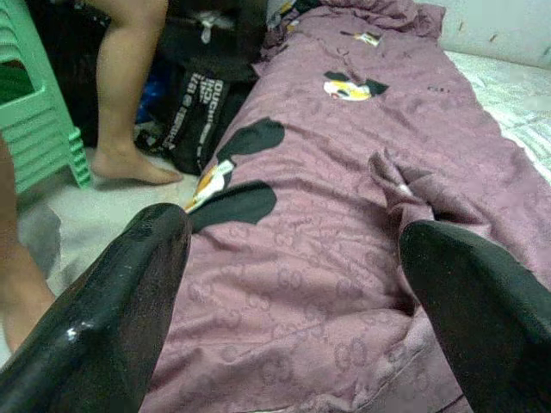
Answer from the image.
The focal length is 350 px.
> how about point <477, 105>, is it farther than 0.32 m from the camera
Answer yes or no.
yes
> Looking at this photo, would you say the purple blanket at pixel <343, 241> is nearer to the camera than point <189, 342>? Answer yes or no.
no
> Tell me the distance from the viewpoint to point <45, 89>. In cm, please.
75.2 cm
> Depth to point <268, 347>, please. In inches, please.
6.5 in
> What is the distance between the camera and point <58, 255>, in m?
0.757 m
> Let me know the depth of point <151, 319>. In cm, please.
7.3 cm
